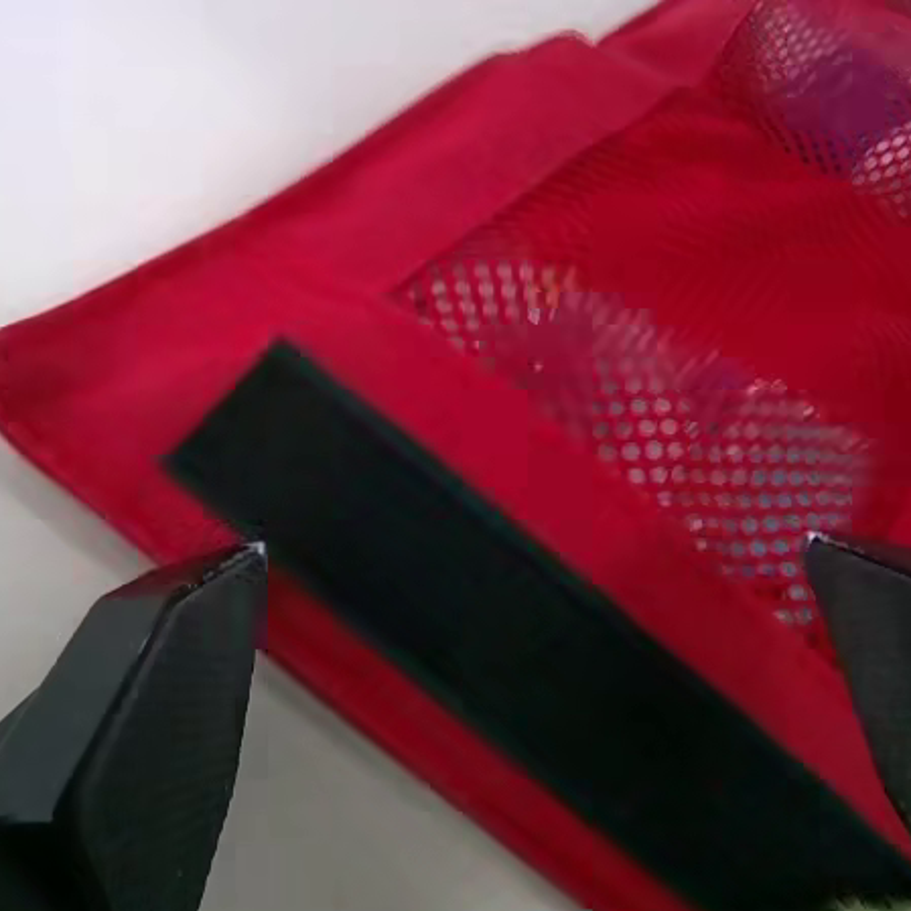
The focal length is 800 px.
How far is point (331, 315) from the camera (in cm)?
11.8
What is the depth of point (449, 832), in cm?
10.2
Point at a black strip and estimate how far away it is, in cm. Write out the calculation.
Position in the image: (483, 672)
Edge pixels: (222, 403), (831, 902)
Size in pixels = √((831 − 222)² + (902 − 403)²) = 787 px
True size ≈ 9.8 cm
Distance = focal length × true size ÷ size in pixels = 800 × 9.8 ÷ 787 = 10.0 cm
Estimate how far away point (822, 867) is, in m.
0.10
